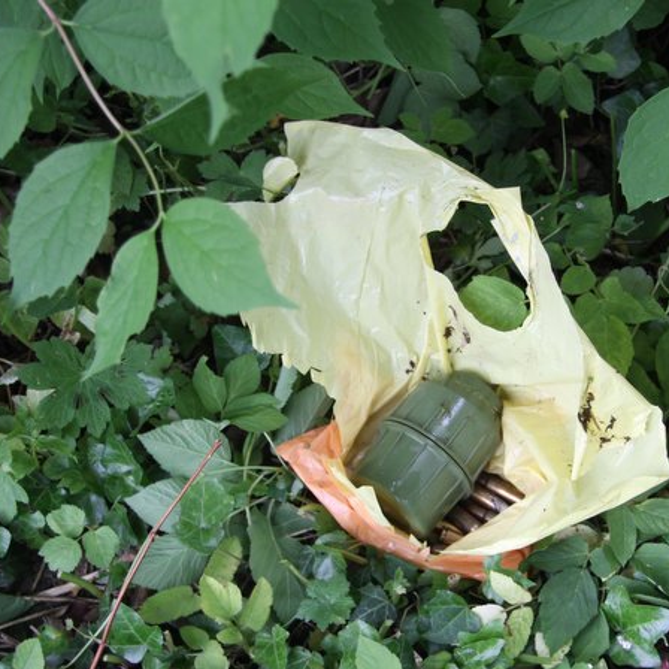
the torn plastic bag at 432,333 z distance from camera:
0.937 meters
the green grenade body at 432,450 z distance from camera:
0.895 meters
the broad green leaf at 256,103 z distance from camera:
0.685 meters
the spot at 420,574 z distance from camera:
0.910 meters
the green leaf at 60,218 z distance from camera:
0.652 meters
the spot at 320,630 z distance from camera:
0.899 meters
